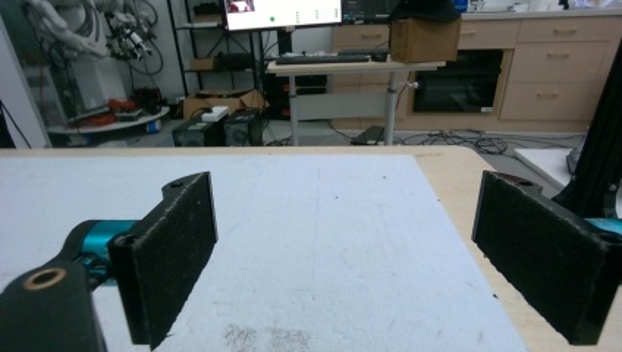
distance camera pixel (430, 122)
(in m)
Around 2.70 metres.
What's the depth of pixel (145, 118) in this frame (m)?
Around 2.82 metres.
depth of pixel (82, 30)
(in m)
Around 2.53 metres.
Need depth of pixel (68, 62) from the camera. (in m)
Around 2.61 metres.
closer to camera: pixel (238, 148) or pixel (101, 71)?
Pixel (238, 148).
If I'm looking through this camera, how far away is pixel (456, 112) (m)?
Around 2.64 metres.
